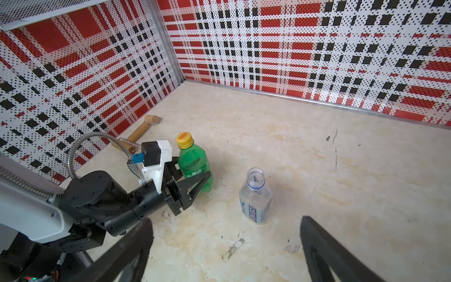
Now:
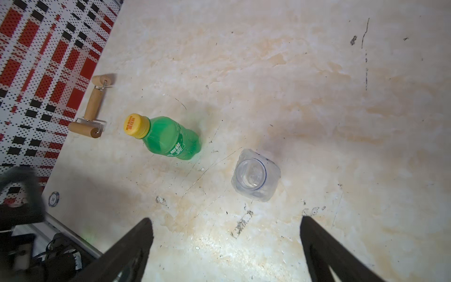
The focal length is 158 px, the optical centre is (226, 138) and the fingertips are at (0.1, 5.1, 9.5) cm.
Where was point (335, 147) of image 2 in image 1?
[314, 202]
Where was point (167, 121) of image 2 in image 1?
[200, 149]
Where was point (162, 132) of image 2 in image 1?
[195, 154]
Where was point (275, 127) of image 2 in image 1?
[272, 178]
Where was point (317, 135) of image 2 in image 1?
[301, 190]
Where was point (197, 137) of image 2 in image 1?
[212, 172]
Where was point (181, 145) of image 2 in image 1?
[202, 172]
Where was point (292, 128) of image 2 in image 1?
[284, 181]
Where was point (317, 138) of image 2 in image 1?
[301, 192]
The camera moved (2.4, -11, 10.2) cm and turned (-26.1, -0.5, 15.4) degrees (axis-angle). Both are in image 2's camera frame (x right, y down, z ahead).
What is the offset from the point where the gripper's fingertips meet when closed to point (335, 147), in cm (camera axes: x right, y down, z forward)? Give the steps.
Match in image 1: (314, 202)
Lens distortion: small, but non-square pixels can throw off triangulation
Estimated depth ≈ 27.9 cm
Right of the camera ≈ 19.1 cm
Down from the camera ≈ 1.5 cm
From the fingertips = (right, down, depth) - fingertips = (19.1, 1.5, 27.9) - (0.1, 5.1, 9.5) = (19.0, -3.6, 18.4) cm
Between the fingers? no
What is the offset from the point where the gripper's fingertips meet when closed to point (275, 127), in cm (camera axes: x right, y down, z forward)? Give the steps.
Match in image 1: (272, 178)
Lens distortion: small, but non-square pixels can throw off triangulation
Estimated depth ≈ 31.8 cm
Right of the camera ≈ 9.7 cm
Down from the camera ≈ -2.2 cm
From the fingertips = (right, down, depth) - fingertips = (9.7, -2.2, 31.8) - (0.1, 5.1, 9.5) = (9.6, -7.3, 22.3) cm
Between the fingers? no
